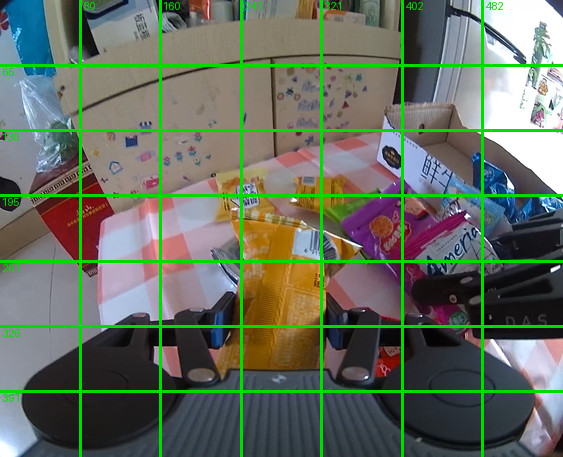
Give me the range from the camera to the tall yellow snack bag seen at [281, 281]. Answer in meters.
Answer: 0.117
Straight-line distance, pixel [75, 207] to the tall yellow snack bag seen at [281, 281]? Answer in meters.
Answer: 0.542
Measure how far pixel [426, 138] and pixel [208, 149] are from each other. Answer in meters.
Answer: 0.349
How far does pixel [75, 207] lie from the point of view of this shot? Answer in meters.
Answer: 0.433
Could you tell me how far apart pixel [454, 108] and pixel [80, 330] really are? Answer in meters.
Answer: 0.918
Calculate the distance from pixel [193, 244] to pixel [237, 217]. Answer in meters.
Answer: 0.137
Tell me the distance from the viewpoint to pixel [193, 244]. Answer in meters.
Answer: 0.268
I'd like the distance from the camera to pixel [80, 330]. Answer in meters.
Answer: 0.464
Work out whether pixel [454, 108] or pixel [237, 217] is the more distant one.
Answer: pixel [454, 108]
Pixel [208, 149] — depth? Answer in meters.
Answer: 0.339
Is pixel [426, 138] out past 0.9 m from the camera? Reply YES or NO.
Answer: NO
